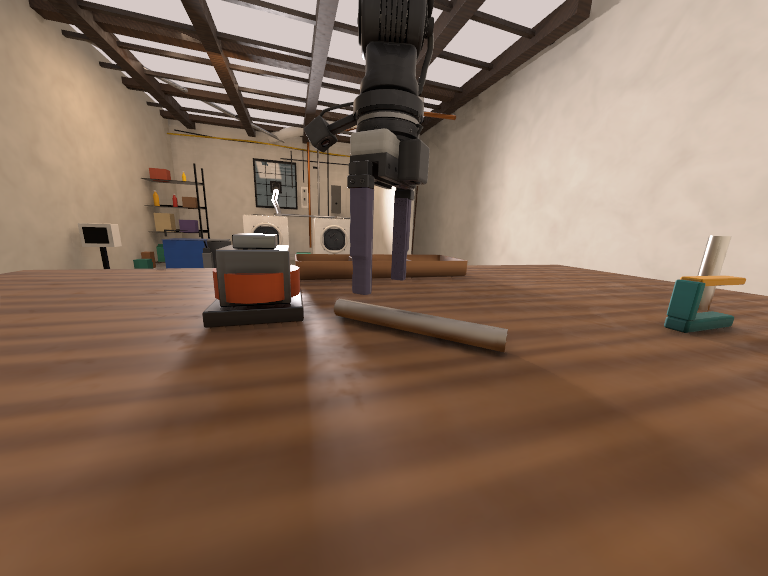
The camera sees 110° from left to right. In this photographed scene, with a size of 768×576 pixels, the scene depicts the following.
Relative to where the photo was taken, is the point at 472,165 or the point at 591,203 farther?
the point at 472,165

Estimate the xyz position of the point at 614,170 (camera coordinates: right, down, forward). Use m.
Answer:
(2.086, -1.063, 2.441)

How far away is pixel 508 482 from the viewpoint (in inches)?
4.24

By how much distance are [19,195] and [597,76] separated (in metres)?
5.575

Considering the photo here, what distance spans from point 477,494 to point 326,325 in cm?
19.6

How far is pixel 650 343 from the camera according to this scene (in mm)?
255

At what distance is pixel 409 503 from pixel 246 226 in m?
6.180

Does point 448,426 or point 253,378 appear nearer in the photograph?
point 448,426

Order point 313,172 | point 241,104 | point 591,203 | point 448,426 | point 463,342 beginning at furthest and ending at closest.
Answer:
point 313,172
point 241,104
point 591,203
point 463,342
point 448,426

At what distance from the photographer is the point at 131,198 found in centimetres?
433.3

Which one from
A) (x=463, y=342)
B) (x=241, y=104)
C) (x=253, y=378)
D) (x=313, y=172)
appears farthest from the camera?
(x=313, y=172)

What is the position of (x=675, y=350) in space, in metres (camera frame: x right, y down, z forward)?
(0.260, 0.056, 0.241)

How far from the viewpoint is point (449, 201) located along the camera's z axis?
16.434 ft

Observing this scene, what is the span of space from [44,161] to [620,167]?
567.4 cm

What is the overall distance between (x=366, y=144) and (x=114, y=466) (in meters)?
0.259

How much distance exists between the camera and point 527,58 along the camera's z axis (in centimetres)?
310.1

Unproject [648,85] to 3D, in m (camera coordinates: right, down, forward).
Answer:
(2.148, -1.644, 2.191)

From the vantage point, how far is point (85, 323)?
0.830 feet

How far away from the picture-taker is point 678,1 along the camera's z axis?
200.7 cm

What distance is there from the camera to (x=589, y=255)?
105.25 inches

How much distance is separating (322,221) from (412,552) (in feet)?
20.200

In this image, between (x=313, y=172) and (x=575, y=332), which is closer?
(x=575, y=332)

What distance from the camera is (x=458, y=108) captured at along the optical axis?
4431 mm
